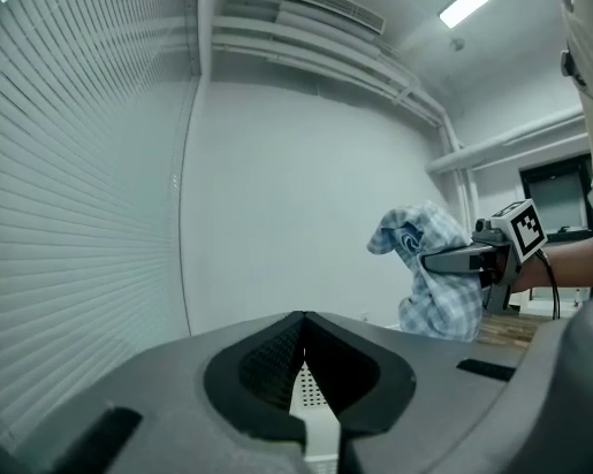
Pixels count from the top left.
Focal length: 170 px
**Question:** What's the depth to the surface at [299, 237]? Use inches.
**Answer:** ~52.5 inches.

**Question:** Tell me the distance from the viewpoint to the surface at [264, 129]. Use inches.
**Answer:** ~50.4 inches.

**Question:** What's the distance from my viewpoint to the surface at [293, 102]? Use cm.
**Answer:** ~137.0 centimetres.

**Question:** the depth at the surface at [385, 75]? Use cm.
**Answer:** ~121.1 centimetres.

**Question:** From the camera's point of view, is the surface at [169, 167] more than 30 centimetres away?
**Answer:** Yes.

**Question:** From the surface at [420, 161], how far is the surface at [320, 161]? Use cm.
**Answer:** ~155.3 centimetres.

